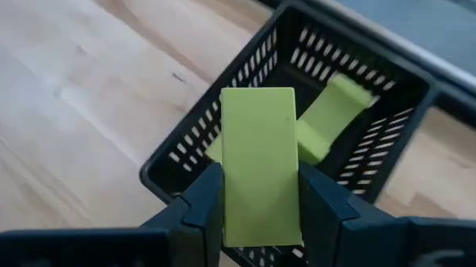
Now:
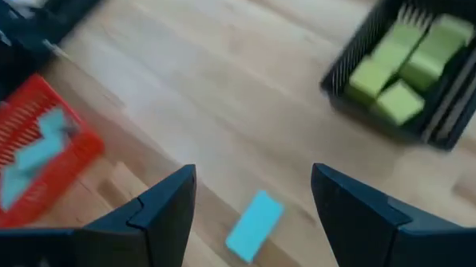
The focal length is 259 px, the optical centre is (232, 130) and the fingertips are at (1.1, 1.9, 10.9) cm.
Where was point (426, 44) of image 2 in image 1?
[314, 109]
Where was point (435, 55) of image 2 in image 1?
[322, 130]
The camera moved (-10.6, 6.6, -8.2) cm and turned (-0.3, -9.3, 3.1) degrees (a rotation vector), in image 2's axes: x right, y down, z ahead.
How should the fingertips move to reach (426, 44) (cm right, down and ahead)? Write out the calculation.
Same point in image 1: (314, 109)
Lens distortion: small
With the camera's turn undone = (314, 109) rotated by (0.3, 9.3, -3.1) degrees = (362, 100)
Parallax in x = 362 - 426 = -64 px
Pixels from centre = 362 - 232 = 130 px
Depth = (focal length * move right - pixels from centre * move ahead) / parallax = (259 * (-10.6) - 130 * (-8.2)) / (-64) = (-2745.4 - (-1066)) / (-64) = -1679.4 / (-64) = 26.2 cm
Right of the camera ≈ 19.9 cm
Down from the camera ≈ -8.9 cm
Offset = (right, down, depth) - fingertips = (19.9, -8.9, 26.2) - (1.1, 1.9, 10.9) = (18.8, -10.8, 15.3) cm
Would closing now pinch that exact spot? no
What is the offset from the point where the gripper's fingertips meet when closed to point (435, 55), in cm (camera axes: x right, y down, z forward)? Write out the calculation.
Same point in image 1: (322, 130)
Lens distortion: small
With the camera's turn undone = (322, 130) rotated by (0.3, 9.3, -3.1) degrees = (372, 122)
Parallax in y = 122 - 55 = 67 px
Pixels from centre = 122 - 130 = -8 px
Depth = (focal length * move down - pixels from centre * move ahead) / parallax = (259 * 6.6 - (-8) * (-8.2)) / 67 = (1709.4 - 65.6) / 67 = 1643.8 / 67 = 24.5 cm
Right of the camera ≈ 19.4 cm
Down from the camera ≈ -7.2 cm
Offset = (right, down, depth) - fingertips = (19.4, -7.2, 24.5) - (1.1, 1.9, 10.9) = (18.3, -9.1, 13.6) cm
Would closing now pinch that exact spot? no
